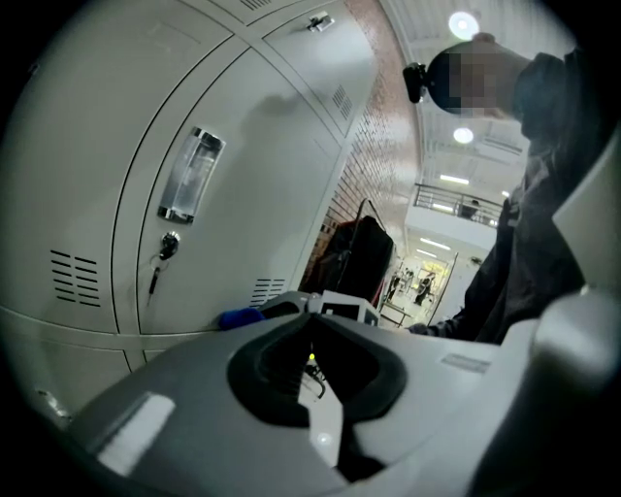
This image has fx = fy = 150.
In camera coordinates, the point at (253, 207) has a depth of 19.7 centimetres.
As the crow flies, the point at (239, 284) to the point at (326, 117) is 34.5 centimetres.
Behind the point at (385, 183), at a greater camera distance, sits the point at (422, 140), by 113.1 centimetres.
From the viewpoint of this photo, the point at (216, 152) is 13.6 centimetres away.
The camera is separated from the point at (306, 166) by 24.1 centimetres.
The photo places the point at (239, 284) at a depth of 21.7 centimetres.
